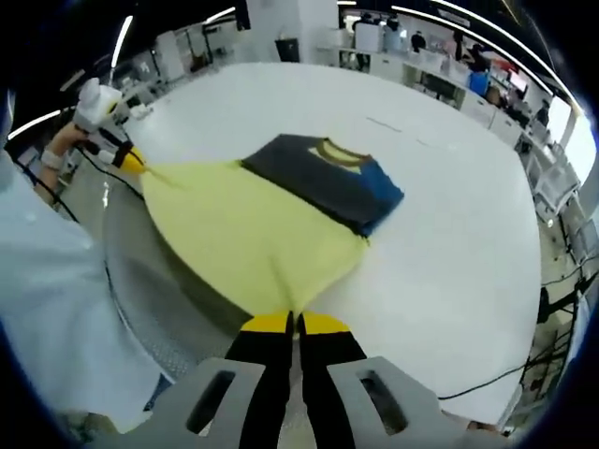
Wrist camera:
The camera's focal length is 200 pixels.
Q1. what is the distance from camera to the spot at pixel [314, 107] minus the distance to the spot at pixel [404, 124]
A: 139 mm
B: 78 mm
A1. B

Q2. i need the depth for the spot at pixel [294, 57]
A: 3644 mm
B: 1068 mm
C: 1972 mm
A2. C

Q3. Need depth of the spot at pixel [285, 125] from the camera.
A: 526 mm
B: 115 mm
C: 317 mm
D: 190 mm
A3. A

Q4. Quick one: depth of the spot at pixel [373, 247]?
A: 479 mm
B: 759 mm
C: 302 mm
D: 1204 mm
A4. C

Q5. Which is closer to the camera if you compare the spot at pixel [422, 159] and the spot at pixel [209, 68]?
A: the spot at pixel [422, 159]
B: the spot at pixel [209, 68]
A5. A

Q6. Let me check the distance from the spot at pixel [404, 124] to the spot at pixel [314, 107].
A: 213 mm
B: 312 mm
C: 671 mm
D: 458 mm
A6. B

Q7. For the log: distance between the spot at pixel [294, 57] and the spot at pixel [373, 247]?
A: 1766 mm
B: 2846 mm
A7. B

